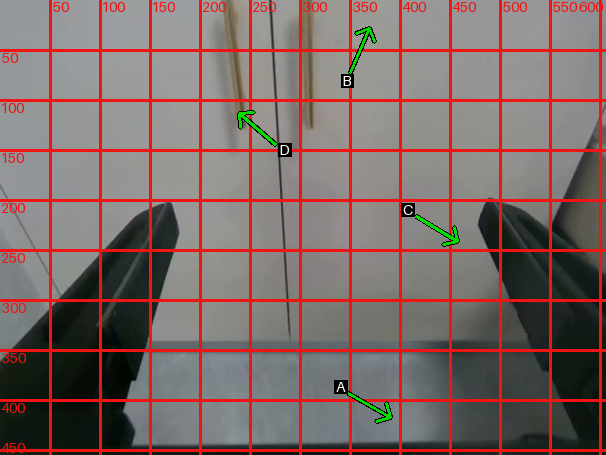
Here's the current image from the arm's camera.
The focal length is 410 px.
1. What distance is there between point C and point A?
About 37.3 cm.
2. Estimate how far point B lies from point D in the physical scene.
About 17.1 cm.
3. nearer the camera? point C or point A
Point C.
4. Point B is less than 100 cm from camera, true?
Yes.
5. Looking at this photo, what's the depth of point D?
About 47.4 cm.
